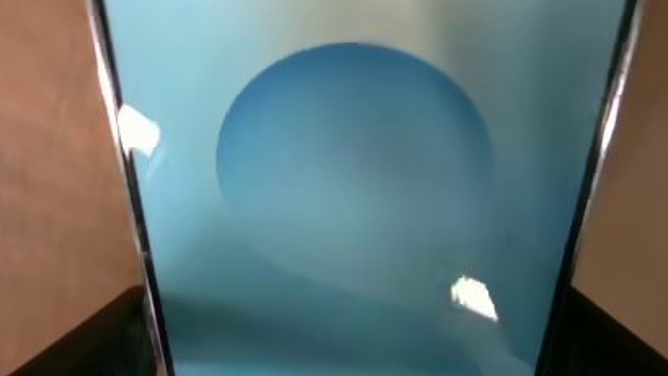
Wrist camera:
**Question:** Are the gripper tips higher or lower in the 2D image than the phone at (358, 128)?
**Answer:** lower

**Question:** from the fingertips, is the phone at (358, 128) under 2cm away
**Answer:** no

